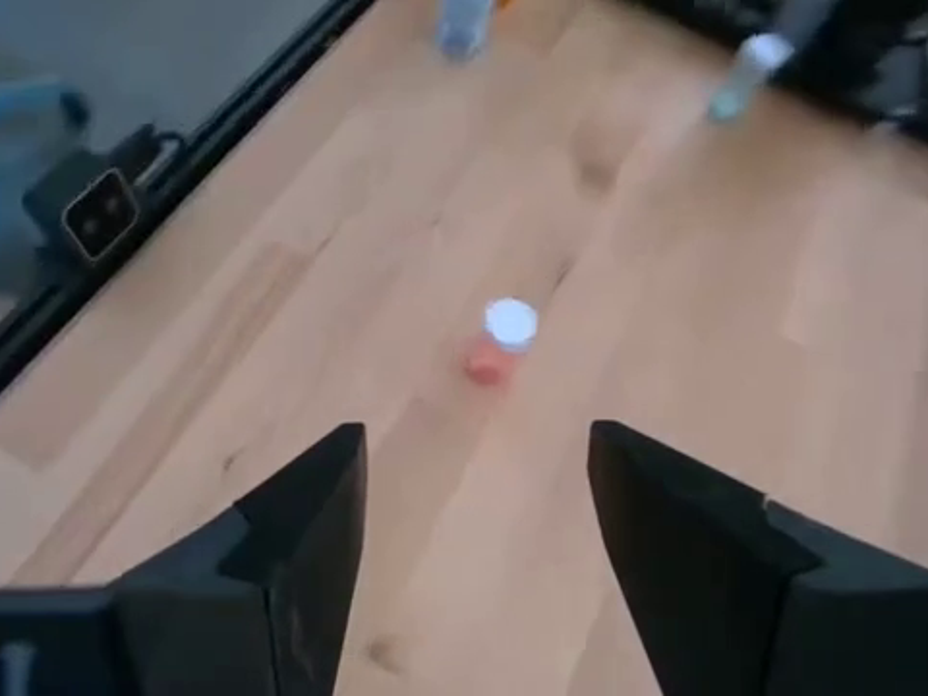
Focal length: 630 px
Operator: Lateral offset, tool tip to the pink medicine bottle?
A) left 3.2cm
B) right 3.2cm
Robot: B
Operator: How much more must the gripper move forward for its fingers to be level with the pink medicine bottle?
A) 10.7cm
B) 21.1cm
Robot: B
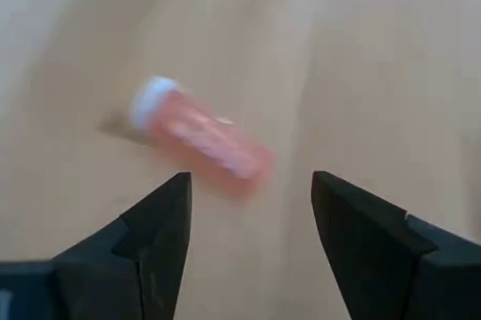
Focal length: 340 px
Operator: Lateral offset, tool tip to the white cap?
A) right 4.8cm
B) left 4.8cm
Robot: B
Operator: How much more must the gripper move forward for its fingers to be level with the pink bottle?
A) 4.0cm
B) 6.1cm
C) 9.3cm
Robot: B
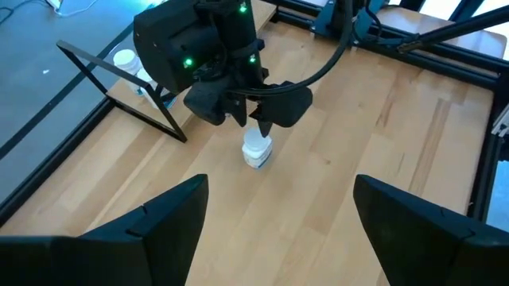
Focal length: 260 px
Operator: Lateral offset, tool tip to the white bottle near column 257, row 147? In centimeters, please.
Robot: left 1.0cm
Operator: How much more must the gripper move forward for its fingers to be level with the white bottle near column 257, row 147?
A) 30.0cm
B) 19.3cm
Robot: A
